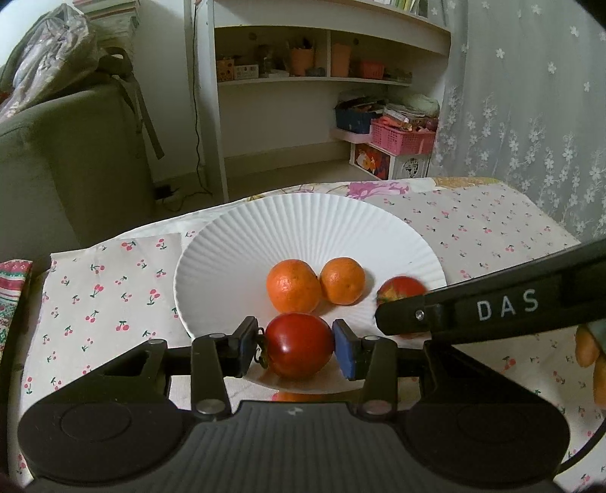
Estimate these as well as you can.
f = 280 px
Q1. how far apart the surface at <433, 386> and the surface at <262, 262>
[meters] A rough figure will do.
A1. 0.20 m

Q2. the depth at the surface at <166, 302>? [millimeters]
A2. 237 mm

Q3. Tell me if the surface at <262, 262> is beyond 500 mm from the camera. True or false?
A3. false

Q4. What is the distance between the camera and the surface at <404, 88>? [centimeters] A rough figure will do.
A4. 112 cm

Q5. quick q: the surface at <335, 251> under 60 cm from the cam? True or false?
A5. true

